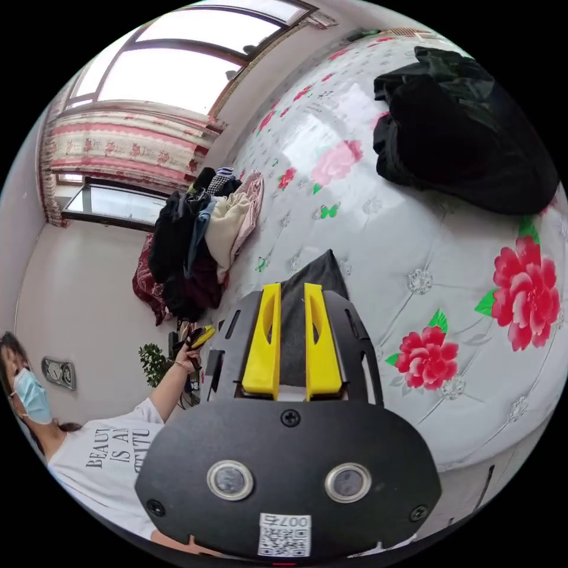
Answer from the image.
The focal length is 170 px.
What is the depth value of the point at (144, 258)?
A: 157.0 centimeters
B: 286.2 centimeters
A
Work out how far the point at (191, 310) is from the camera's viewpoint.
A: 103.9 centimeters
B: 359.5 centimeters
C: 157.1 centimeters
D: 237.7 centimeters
A
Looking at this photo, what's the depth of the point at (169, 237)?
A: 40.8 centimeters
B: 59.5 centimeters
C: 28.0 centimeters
B
